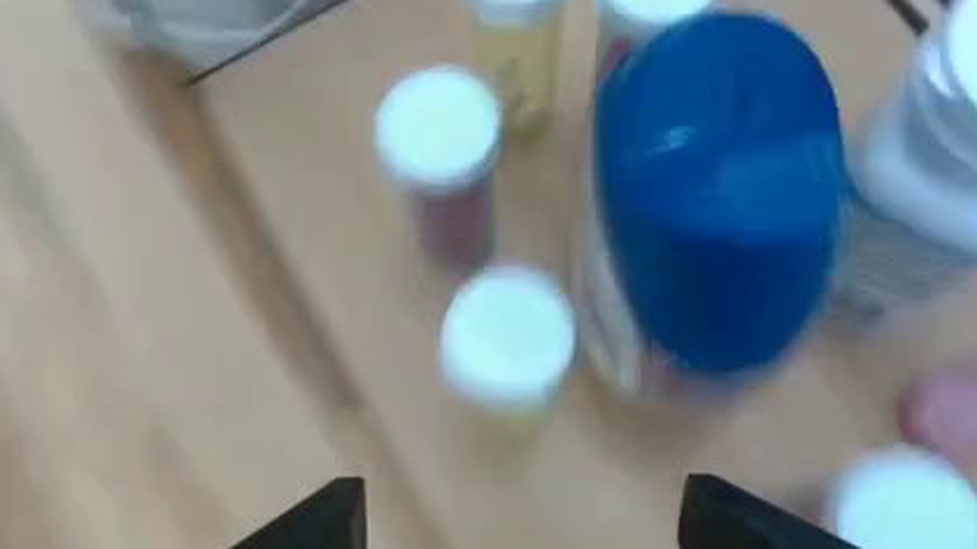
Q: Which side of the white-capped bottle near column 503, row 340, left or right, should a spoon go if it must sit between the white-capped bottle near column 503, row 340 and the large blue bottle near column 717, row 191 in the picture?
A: right
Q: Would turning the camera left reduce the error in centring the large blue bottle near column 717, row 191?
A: no
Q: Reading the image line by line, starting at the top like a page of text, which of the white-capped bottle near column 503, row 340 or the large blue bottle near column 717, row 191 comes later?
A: the white-capped bottle
